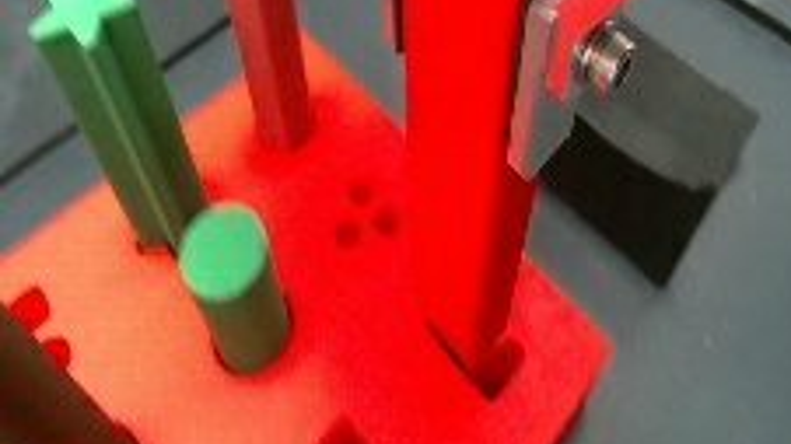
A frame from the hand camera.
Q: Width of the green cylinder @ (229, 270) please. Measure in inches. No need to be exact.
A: 1
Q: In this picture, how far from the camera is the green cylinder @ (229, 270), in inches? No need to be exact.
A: 8
